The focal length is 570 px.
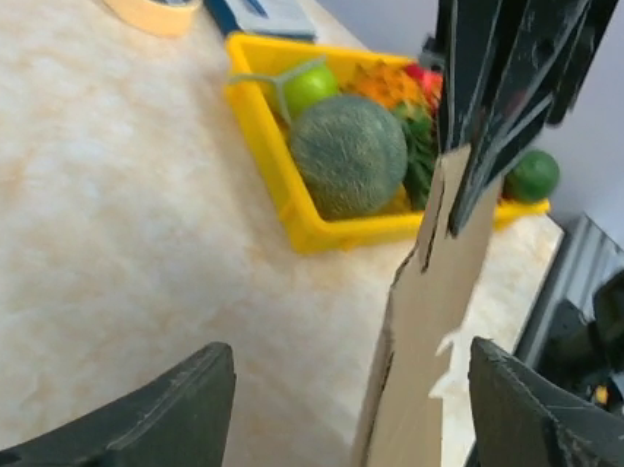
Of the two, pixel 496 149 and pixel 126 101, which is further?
pixel 126 101

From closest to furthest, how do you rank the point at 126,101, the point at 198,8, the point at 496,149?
the point at 496,149
the point at 126,101
the point at 198,8

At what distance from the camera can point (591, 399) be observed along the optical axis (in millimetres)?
624

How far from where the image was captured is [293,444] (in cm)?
44.4

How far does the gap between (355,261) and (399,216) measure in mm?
68

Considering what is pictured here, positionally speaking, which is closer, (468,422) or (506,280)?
(468,422)

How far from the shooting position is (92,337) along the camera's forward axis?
1.390 ft

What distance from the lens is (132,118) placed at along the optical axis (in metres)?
0.563

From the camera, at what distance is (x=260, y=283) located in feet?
1.707

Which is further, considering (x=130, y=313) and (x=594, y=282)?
(x=594, y=282)

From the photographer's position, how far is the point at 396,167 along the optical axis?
0.539m

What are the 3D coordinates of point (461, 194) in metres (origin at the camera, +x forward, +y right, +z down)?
(0.237, 0.062, -0.016)

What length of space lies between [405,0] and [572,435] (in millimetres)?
850

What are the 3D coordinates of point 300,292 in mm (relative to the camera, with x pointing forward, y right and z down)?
(534, -11, 56)

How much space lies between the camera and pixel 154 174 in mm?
536

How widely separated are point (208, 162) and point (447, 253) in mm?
366

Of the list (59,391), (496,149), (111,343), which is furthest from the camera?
(111,343)

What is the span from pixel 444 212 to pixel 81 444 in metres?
0.182

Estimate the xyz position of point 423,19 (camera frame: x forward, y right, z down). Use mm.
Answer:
(842, 161, -308)

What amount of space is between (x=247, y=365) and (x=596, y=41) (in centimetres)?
34.2

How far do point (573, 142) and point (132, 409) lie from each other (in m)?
0.841

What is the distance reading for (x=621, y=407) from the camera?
2.108 feet

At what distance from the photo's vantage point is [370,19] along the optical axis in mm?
883
